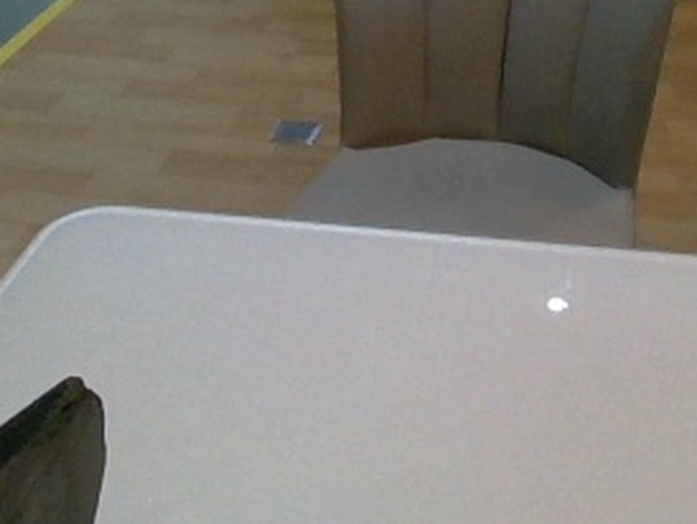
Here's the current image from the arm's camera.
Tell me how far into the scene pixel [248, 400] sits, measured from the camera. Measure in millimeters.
636 mm
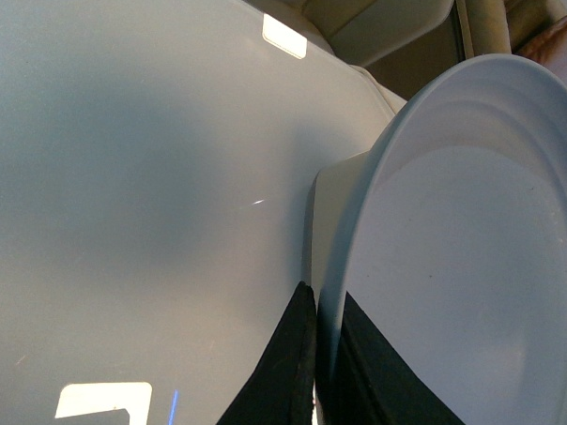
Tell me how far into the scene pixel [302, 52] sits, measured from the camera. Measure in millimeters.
584 mm
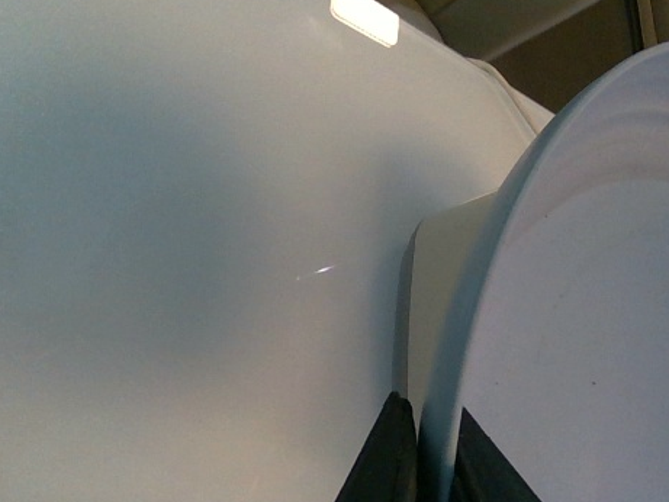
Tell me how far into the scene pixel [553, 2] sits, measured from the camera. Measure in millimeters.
944 mm
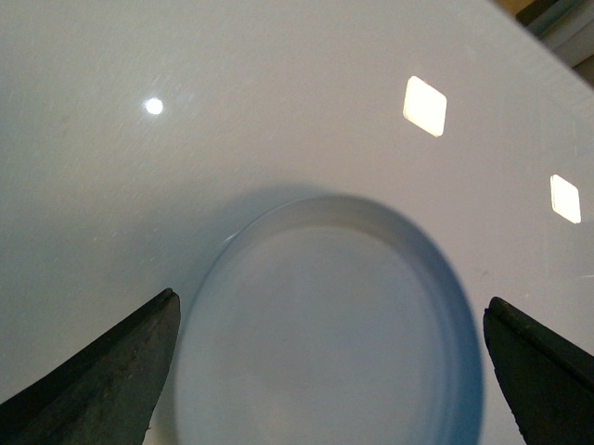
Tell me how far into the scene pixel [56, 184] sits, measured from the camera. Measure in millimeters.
195 mm
